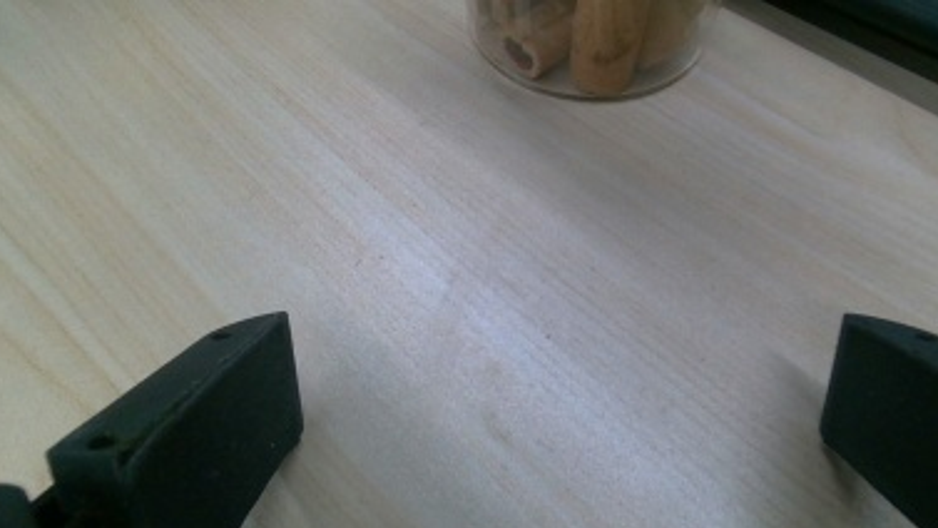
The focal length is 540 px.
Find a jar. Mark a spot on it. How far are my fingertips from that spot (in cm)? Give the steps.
Where the fingertips would meet: pixel (554, 330), depth ~ 11.2 cm
Jar: pixel (583, 48), depth ~ 12.1 cm
Forward = object depth - fingertip depth = 12.1 - 11.2 = 0.9 cm
Right of the fingertips ~ 0.7 cm
Down from the fingertips ~ -6.2 cm
Distance = sqrt(forward**2 + right**2 + down**2) = sqrt(0.9**2 + 0.7**2 + (-6.2)**2) = 6.3 cm
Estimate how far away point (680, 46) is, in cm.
12.7
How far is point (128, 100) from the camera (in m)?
0.133
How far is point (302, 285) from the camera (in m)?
0.110
